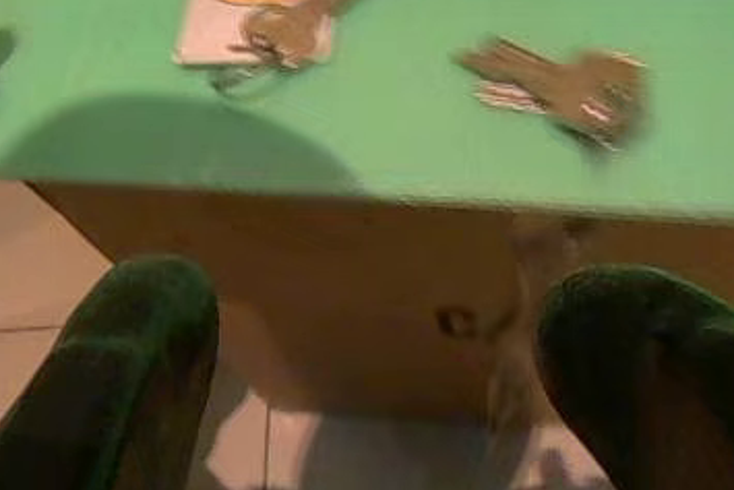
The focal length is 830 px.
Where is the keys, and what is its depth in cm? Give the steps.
Pixel: (563, 87)
Edges: (477, 85), (645, 106)
Span in pixels = √((645 − 477)² + (106 − 85)²) = 169 px
Real span ≈ 4.2 cm
Distance = focal length × real span ÷ span in pixels = 830 × 4.2 ÷ 169 = 20.6 cm
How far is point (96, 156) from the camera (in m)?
0.241
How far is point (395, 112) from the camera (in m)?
0.222
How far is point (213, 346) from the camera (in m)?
0.101
